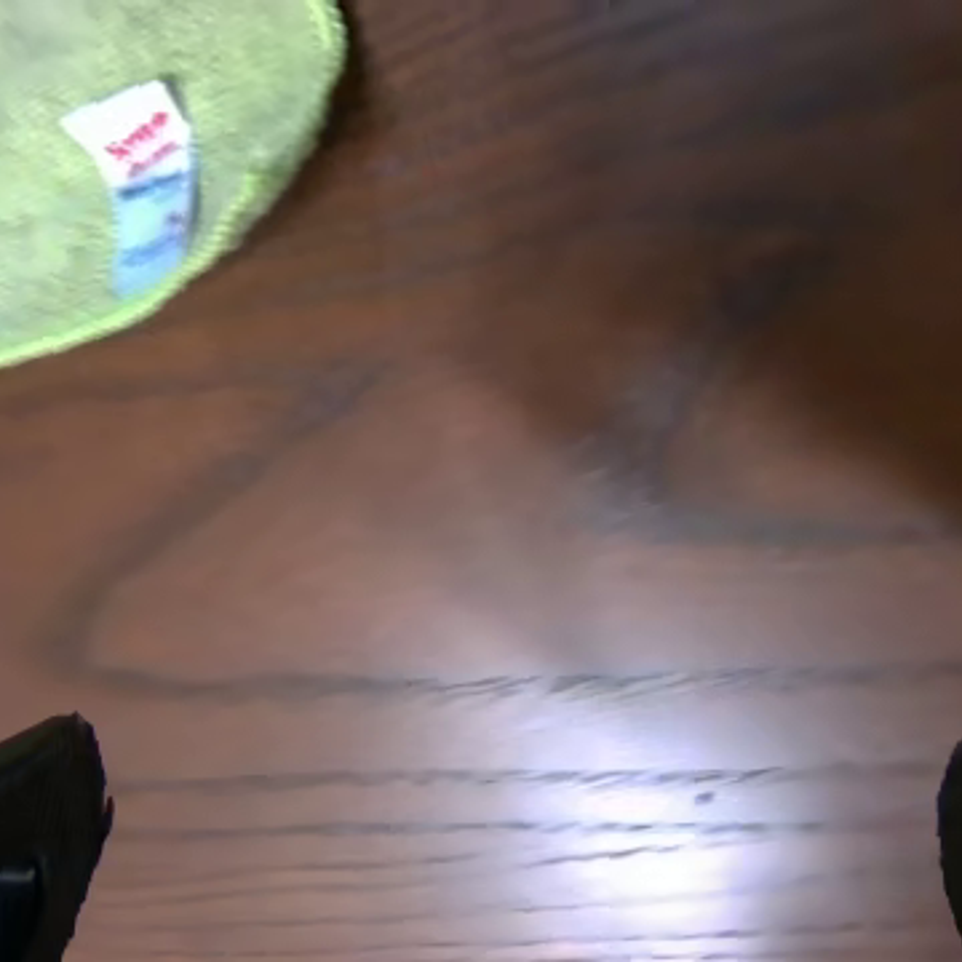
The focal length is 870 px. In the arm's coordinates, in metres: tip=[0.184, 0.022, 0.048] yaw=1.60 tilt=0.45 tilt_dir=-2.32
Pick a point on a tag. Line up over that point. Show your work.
Tag: pixel (145, 172)
Going straight down, the gripper lands at: (631, 633)
Error right in the image ~ -0.099 m
Error up in the image ~ 0.084 m
Image right, in the arm's axes = (cos(yaw), sin(yaw)) = (cos(1.60), sin(1.60)) = (-0.029, 1.000)
Image up, in the arm's axes = (-sin(yaw), cos(yaw)) = (-1.000, -0.029)
Move = error right * image right + error up * image up = -0.099 * (-0.029, 1.000) + 0.084 * (-1.000, -0.029) = (-0.081, -0.101) m
New position = tip + move = (0.184, 0.022) + (-0.081, -0.101) = (0.103, -0.079) m
Length of the move = sqrt((-0.081)**2 + (-0.101)**2) = 0.129 m
Lined up before moving (within 0.02 m)? 0.129 >= 0.02, so no
